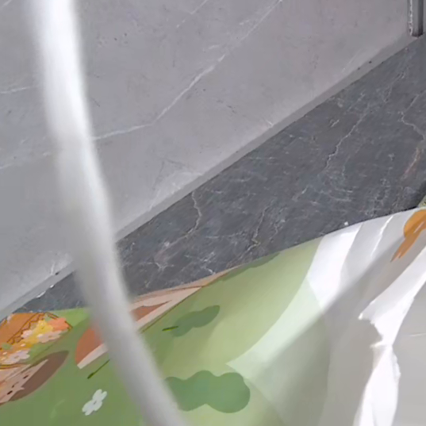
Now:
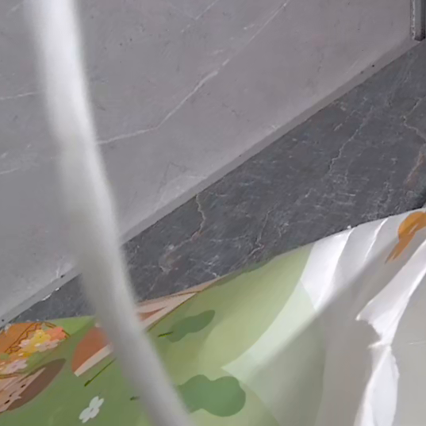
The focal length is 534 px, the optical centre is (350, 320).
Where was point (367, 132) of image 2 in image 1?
[364, 128]
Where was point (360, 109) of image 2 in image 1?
[357, 106]
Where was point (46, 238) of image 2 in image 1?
[40, 235]
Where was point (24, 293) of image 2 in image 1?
[19, 290]
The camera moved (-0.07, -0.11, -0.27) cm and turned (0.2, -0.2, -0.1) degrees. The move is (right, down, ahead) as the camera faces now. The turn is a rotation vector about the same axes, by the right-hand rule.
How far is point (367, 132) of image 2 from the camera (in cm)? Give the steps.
Match in image 1: (364, 128)
Lens distortion: small, but non-square pixels can throw off triangulation
Depth ≈ 58.4 cm
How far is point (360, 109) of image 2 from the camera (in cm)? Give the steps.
Match in image 1: (357, 106)
Lens distortion: small, but non-square pixels can throw off triangulation
Depth ≈ 61.7 cm
